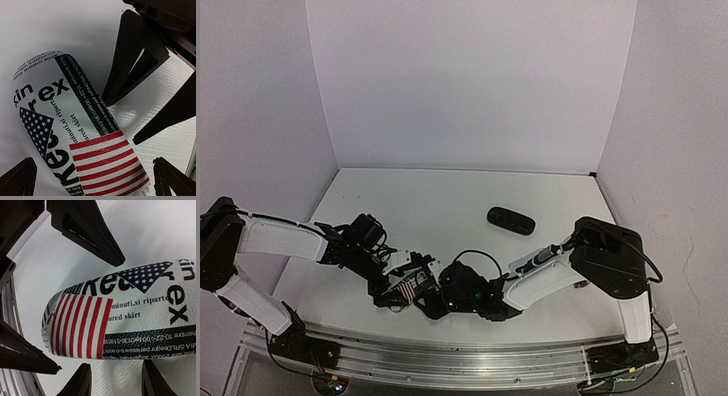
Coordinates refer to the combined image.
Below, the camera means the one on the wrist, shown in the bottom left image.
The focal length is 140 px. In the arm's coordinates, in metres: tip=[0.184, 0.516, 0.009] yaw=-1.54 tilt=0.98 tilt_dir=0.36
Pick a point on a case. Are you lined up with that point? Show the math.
Case: pixel (141, 310)
Spot straight below the gripper: (121, 368)
Error right in the picture ≈ 0.030 m
Error up in the picture ≈ 0.034 m
Picture right, in the arm's axes = (cos(yaw), sin(yaw)) = (cos(-1.54), sin(-1.54)) = (0.031, -1.000)
Picture up, in the arm's axes = (-sin(yaw), cos(yaw)) = (1.000, 0.031)
Move = error right · picture right + error up · picture up = 0.030 · (0.031, -1.000) + 0.034 · (1.000, 0.031) = (0.035, -0.029) m
New position = tip + move = (0.184, 0.516) + (0.035, -0.029) = (0.219, 0.487) m
Length of the move = √(0.035² + (-0.029)²) = 0.045 m
Lined up (within 0.02 m)? 0.045 ≥ 0.02, so no
